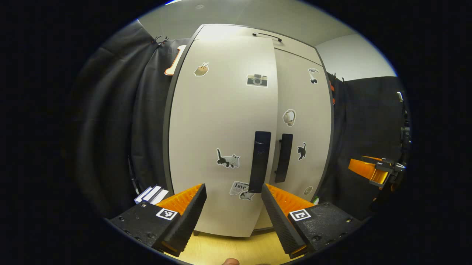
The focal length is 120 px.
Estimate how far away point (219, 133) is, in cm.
20.8
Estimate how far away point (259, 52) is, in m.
0.201
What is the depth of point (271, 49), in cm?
20.0
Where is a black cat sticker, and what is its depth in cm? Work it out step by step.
Pixel: (226, 161)
Edges: (217, 156), (239, 163)
Span in the image = √((239 − 217)² + (163 − 156)²) = 23 px
Real span ≈ 4.2 cm
Depth = focal length × real span / span in the image = 120 × 4.2 / 23 = 21.9 cm
